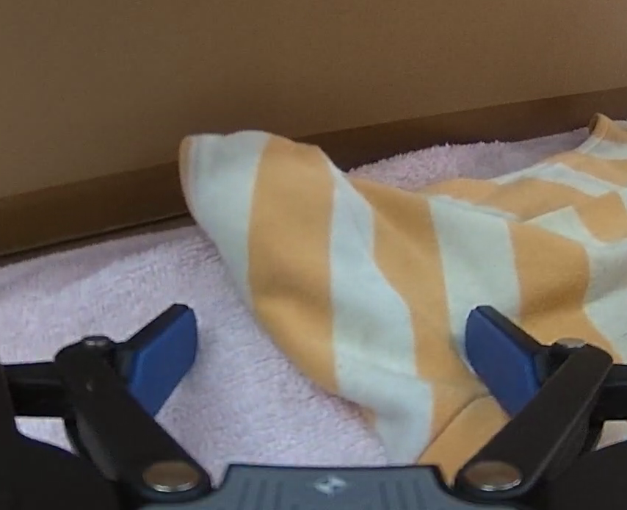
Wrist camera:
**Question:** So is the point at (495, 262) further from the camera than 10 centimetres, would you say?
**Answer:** yes

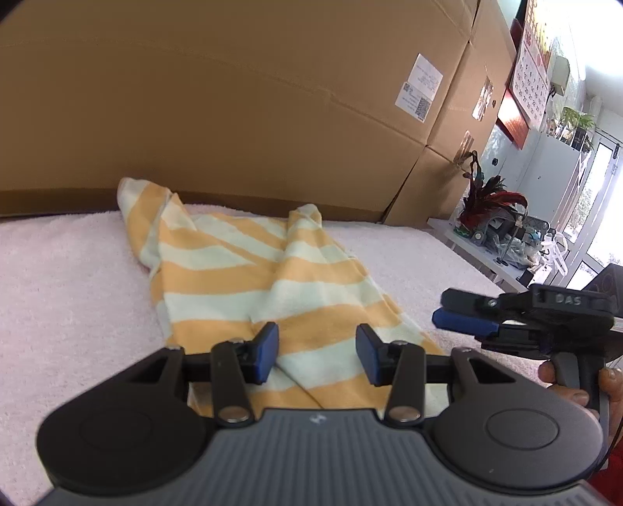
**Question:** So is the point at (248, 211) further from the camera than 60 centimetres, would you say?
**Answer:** no

